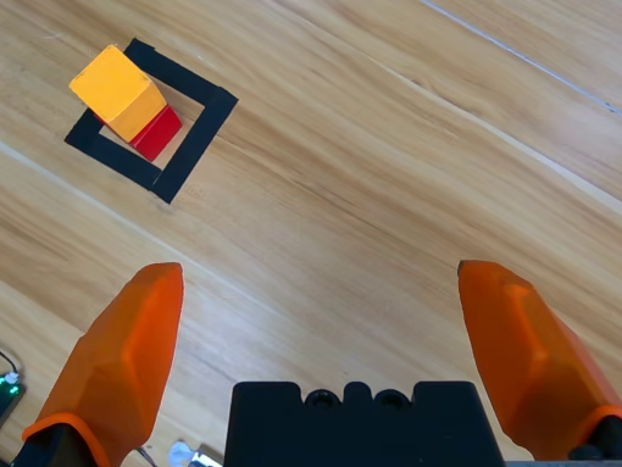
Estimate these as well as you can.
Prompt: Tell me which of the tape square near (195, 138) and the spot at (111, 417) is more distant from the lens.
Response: the tape square near (195, 138)

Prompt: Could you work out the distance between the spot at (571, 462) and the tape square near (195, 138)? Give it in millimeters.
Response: 357 mm

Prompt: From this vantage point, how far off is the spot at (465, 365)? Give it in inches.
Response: 14.5 in

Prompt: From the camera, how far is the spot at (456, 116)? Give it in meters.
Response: 0.394 m

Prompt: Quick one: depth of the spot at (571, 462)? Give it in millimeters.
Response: 75 mm

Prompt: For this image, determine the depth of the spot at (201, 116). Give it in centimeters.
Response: 38.8 cm

